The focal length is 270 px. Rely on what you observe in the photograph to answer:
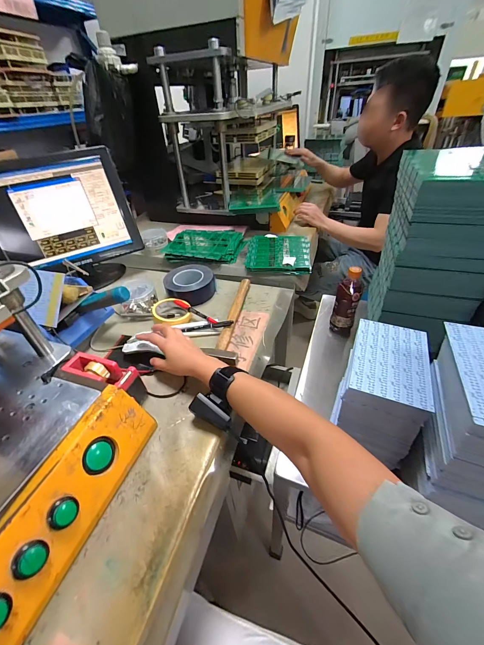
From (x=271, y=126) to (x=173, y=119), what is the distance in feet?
1.523

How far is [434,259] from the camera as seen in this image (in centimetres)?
70.7

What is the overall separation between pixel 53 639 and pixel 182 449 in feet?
0.709

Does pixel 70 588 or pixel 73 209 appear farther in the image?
pixel 73 209

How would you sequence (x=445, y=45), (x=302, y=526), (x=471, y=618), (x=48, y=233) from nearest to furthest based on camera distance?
1. (x=471, y=618)
2. (x=302, y=526)
3. (x=48, y=233)
4. (x=445, y=45)

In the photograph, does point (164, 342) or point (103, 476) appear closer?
point (103, 476)

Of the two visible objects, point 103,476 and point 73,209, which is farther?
point 73,209

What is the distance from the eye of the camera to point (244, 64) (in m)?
1.042

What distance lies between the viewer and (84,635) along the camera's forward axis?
0.282 metres

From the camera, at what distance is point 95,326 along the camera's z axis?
61.6 cm

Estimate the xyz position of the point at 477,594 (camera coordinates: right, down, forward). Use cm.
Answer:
(14.6, 16.9, 17.6)

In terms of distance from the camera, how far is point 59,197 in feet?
2.302

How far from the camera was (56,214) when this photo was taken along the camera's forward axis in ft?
2.329

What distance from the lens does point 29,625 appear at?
0.281m

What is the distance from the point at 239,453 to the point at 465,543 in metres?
0.434

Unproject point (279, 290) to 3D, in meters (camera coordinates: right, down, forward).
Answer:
(0.101, -0.088, 0.740)

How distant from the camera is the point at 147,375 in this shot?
53.9 centimetres

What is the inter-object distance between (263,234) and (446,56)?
189.2 centimetres

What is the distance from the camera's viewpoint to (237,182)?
45.42 inches

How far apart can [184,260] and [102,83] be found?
0.584 meters

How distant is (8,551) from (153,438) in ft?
0.634

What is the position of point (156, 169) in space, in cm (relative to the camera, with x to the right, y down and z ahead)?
(-34.6, -61.9, 107.9)

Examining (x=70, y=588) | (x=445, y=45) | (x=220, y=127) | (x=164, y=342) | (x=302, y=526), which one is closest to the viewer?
(x=70, y=588)
